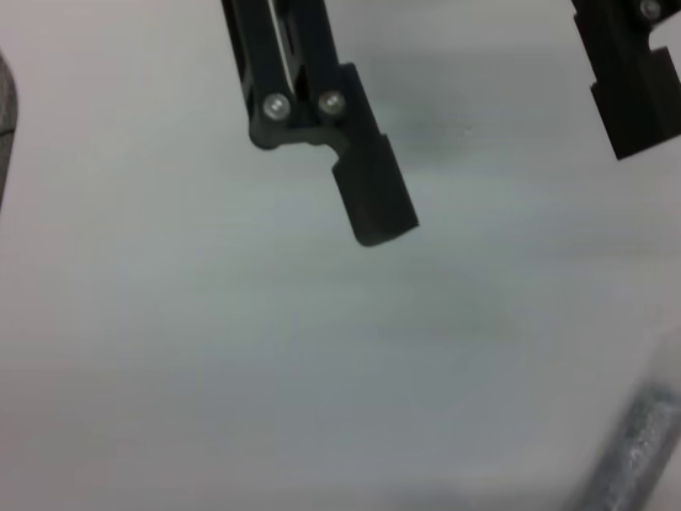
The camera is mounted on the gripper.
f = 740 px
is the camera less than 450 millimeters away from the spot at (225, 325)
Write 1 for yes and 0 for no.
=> 1
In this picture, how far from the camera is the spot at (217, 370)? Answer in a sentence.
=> I'd say 220 millimeters.
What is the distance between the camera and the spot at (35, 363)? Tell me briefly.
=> 227 millimeters, roughly.
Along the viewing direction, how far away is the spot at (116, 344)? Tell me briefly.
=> 227 millimeters or so.
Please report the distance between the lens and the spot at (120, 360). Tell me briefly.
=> Maybe 225 millimeters.
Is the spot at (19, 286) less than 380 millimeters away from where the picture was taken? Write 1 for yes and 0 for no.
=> 1
